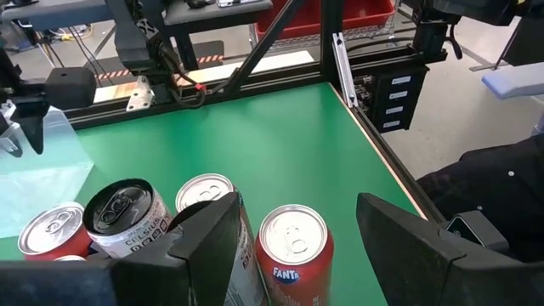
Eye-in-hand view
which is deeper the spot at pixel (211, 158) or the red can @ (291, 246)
Farther: the spot at pixel (211, 158)

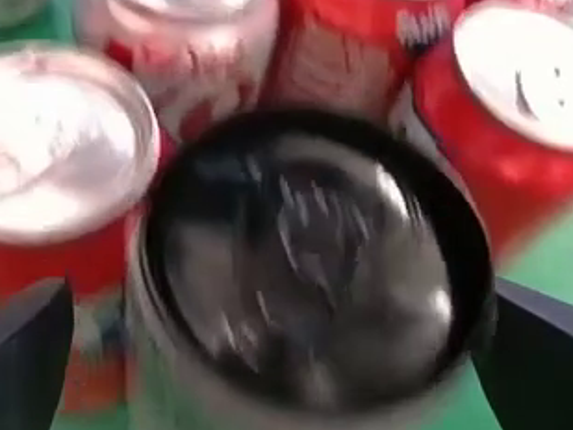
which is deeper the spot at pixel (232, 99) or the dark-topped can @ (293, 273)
Farther: the spot at pixel (232, 99)

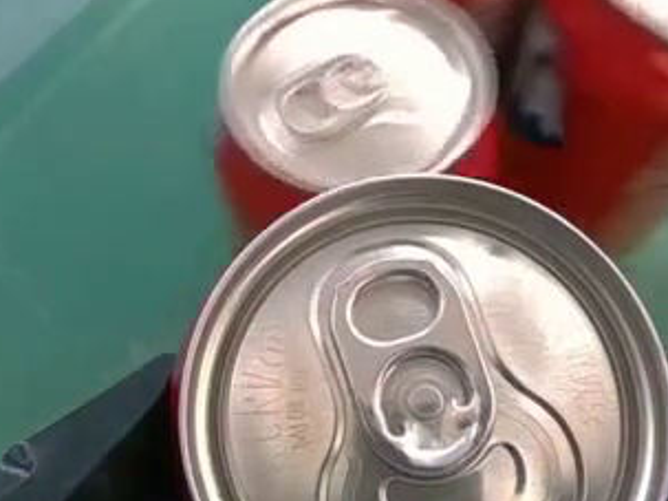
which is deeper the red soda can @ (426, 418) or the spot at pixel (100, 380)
Farther: the spot at pixel (100, 380)

